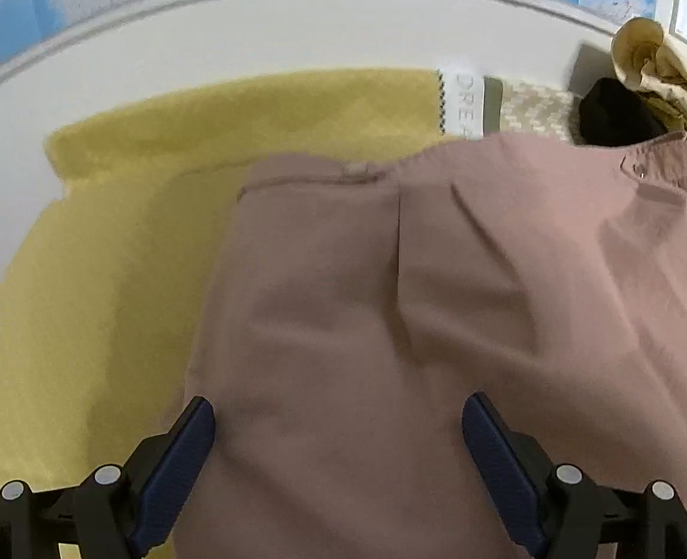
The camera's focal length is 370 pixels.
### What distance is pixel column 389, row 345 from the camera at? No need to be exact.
Pixel column 389, row 345 sits about 14 centimetres away.

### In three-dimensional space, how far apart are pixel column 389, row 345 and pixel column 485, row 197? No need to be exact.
Just about 10 centimetres.

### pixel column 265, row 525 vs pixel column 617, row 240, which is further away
That would be pixel column 617, row 240.

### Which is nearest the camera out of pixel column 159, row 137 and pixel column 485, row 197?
Pixel column 485, row 197 sits closer.

